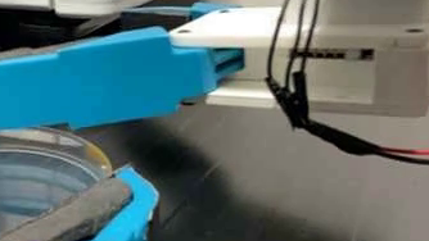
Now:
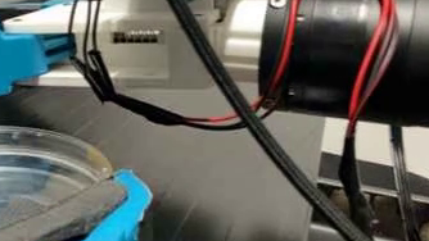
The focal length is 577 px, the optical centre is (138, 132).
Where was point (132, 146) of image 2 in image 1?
[297, 171]
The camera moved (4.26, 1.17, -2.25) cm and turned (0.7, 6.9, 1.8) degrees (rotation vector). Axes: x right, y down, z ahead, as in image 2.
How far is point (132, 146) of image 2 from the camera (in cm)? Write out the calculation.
In image 1: (297, 171)
Lens distortion: small
Corrected for the turn = (297, 171) rotated by (-0.7, -6.9, -1.8) degrees = (226, 173)
Disparity in x = 226 - 132 = 94 px
Pixels from centre = 226 - 138 = 88 px
Depth = (focal length · move right - pixels from centre · move ahead) / disparity = (577 · 4.26 - 88 · (-2.25)) / 94 = (2458.02 - (-198)) / 94 = 2656.02 / 94 = 28.3 cm
